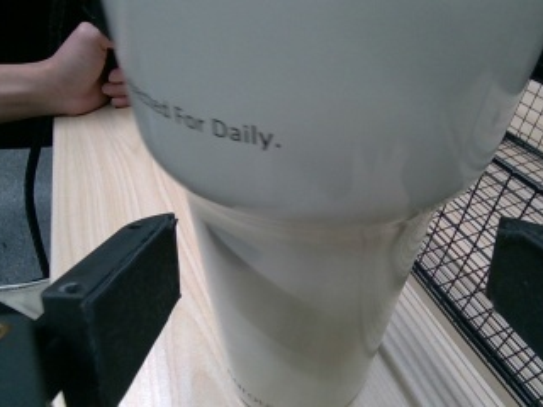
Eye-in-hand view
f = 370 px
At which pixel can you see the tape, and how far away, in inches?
Not visible
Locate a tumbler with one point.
x=319, y=170
